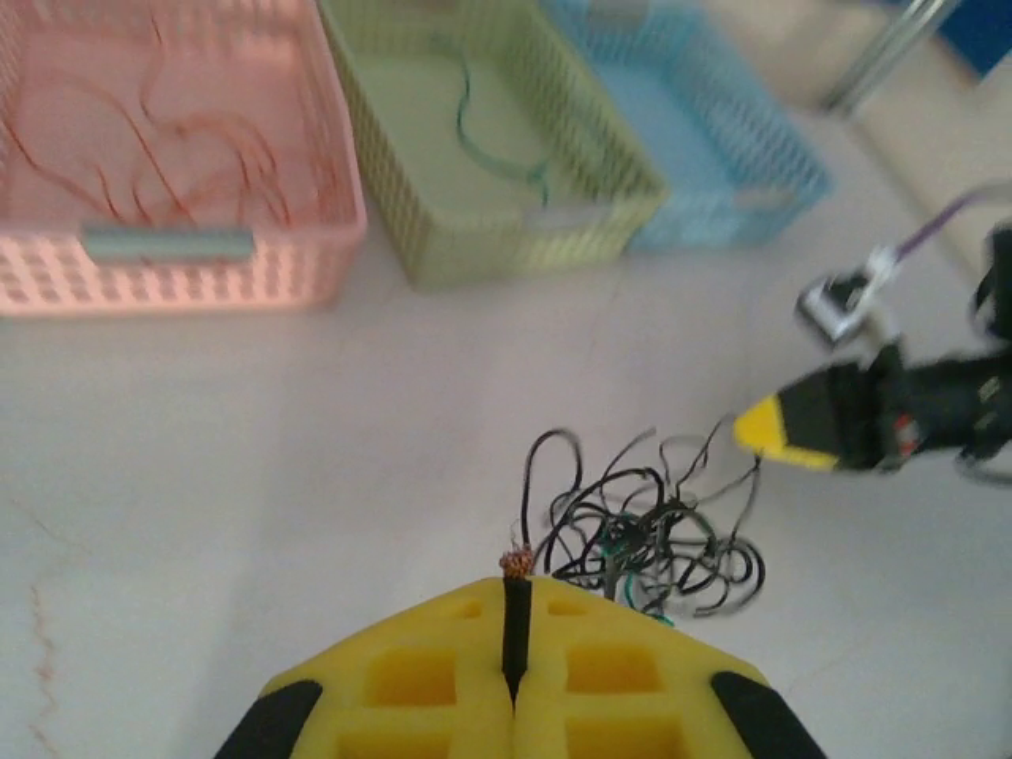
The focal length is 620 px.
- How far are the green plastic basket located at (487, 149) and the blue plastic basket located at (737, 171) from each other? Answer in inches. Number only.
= 11.3
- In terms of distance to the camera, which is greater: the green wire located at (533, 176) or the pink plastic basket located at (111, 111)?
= green wire
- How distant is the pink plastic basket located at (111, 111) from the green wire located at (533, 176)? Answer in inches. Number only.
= 13.1
